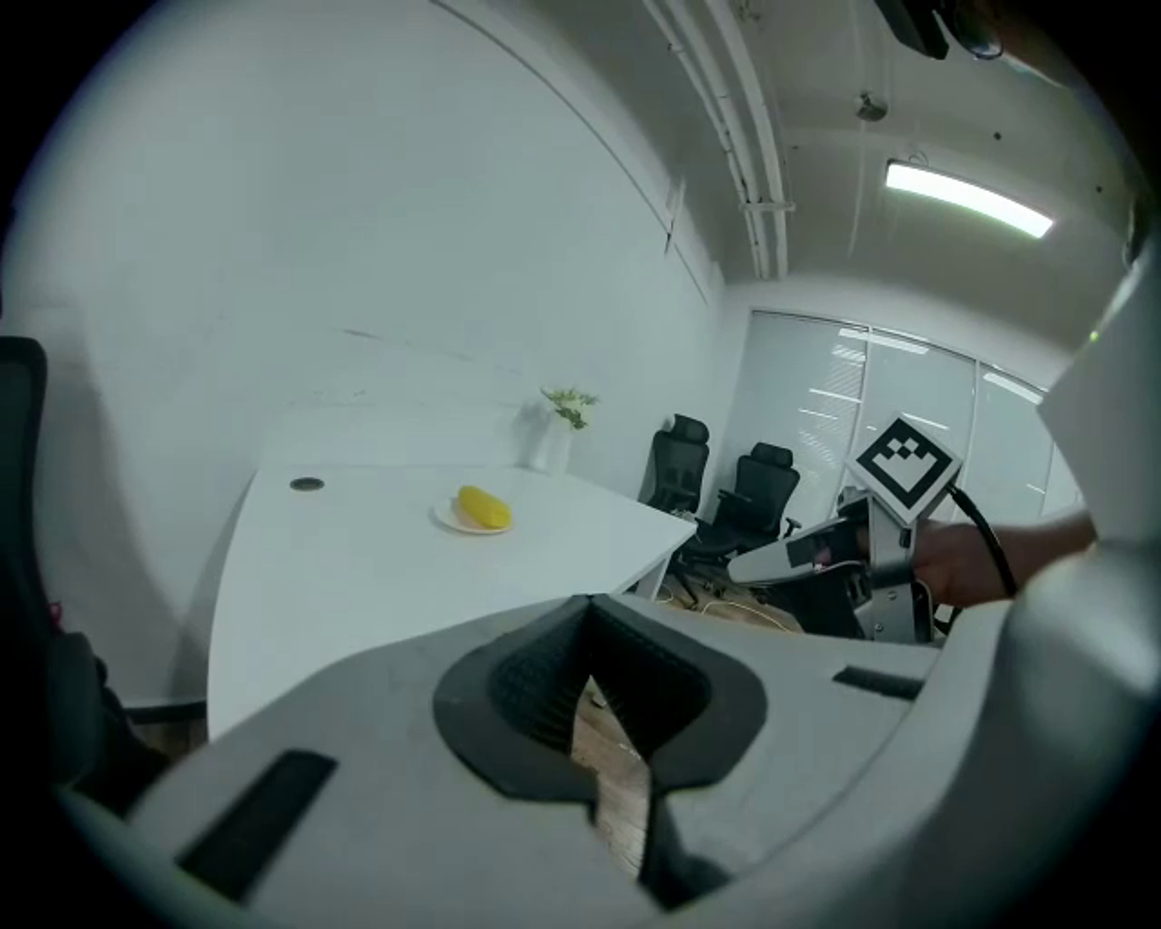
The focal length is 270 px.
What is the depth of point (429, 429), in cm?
70.6
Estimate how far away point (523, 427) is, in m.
0.97
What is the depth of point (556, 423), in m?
0.98
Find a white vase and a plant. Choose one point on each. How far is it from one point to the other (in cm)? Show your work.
White vase: at (550, 459), depth ≈ 97.1 cm
Plant: at (570, 405), depth ≈ 91.1 cm
Gap in the image plane ≈ 19.7 cm
Depth gap = 97.1 - 91.1 = 6.0 cm
Straight-line distance = √(gap in the image plane² + depth gap²) = √(19.7² + 6.0²) = 20.6 cm
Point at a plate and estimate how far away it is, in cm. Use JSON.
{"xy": [448, 514], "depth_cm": 48.0}
